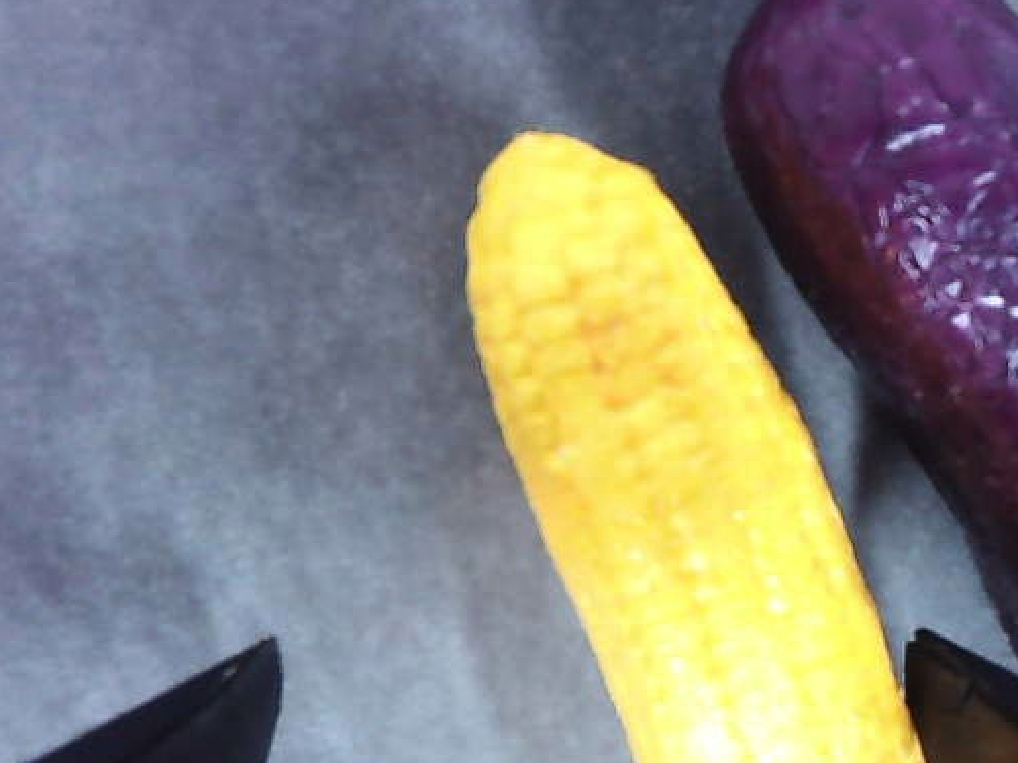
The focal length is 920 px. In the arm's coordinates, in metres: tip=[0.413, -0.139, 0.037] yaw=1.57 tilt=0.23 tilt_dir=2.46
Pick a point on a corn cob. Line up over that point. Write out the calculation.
Corn cob: at (704, 562)
Spot straight below the gripper: (577, 614)
Error right in the picture ≈ 0.010 m
Error up in the picture ≈ 0.021 m
Picture right, in the arm's axes = (cos(yaw), sin(yaw)) = (cos(1.57), sin(1.57)) = (0.001, 1.000)
Picture up, in the arm's axes = (-sin(yaw), cos(yaw)) = (-1.000, 0.001)
Move = error right × picture right + error up × picture up = 0.010 × (0.001, 1.000) + 0.021 × (-1.000, 0.001) = (-0.021, 0.010) m
Goal = tip + move = (0.413, -0.139) + (-0.021, 0.010) = (0.392, -0.129) m
Length of the move = √((-0.021)² + 0.010²) = 0.023 m
Already lined up (within 0.02 m)? 0.023 ≥ 0.02, so no
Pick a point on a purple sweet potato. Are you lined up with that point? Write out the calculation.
Purple sweet potato: at (990, 335)
Spot straight below the gripper: (577, 614)
Error right in the picture ≈ 0.047 m
Error up in the picture ≈ 0.047 m
Picture right, in the arm's axes = (cos(yaw), sin(yaw)) = (cos(1.57), sin(1.57)) = (0.001, 1.000)
Picture up, in the arm's axes = (-sin(yaw), cos(yaw)) = (-1.000, 0.001)
Move = error right × picture right + error up × picture up = 0.047 × (0.001, 1.000) + 0.047 × (-1.000, 0.001) = (-0.047, 0.047) m
Goal = tip + move = (0.413, -0.139) + (-0.047, 0.047) = (0.366, -0.092) m
Length of the move = √((-0.047)² + 0.047²) = 0.066 m
Lined up (within 0.02 m)? 0.066 ≥ 0.02, so no
